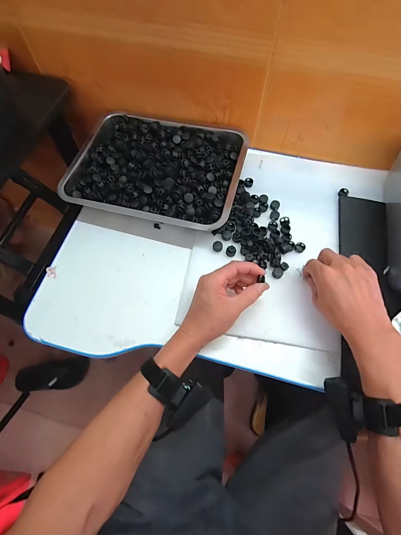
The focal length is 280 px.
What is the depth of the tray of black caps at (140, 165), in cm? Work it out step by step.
Endpoints: (73, 160), (236, 190)
True span ≈ 31.5 cm
Apparent span = √((236 - 73)² + (190 - 160)²) = 166 px
Depth = focal length × true span / apparent span = 280 × 31.5 / 166 = 53.1 cm
